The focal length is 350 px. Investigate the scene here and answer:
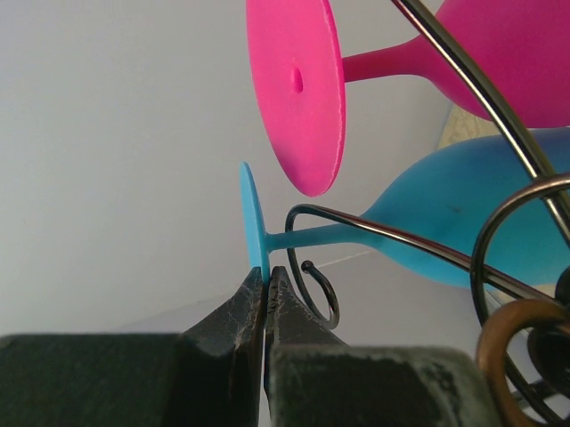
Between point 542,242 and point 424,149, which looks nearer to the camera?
point 542,242

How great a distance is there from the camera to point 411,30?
1.268 feet

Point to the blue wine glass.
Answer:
[446,221]

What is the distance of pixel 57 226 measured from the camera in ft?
1.236

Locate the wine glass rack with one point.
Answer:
(393, 235)

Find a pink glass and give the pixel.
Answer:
[302,98]

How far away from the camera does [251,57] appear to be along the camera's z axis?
0.134 metres

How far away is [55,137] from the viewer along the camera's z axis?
324mm

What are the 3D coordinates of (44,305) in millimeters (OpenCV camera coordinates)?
(-310, 113, 433)

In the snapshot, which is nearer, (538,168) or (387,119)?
(538,168)

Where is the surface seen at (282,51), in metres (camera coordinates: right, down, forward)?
(-0.002, -0.053, 0.110)

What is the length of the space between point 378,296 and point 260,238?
1.509 ft

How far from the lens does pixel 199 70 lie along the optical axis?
333mm

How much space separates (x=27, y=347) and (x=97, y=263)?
0.448 m

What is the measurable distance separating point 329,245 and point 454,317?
0.219 metres

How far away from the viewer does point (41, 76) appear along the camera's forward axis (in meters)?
0.291

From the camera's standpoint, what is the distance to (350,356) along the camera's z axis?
0.032 m

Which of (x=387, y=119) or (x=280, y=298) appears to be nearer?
(x=280, y=298)

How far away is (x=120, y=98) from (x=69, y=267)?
222 millimetres

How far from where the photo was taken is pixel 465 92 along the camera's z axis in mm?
128
